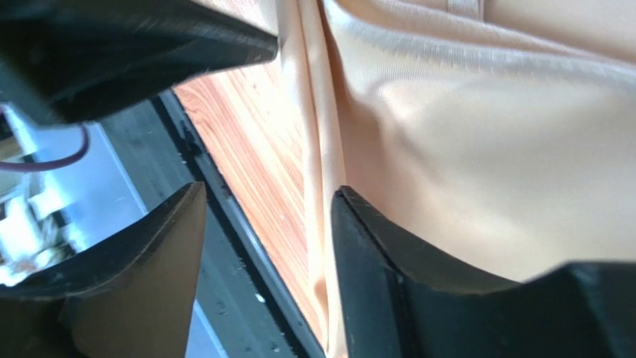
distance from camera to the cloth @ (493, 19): 134 millimeters
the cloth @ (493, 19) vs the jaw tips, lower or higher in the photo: higher
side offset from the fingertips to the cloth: right by 68 millimeters
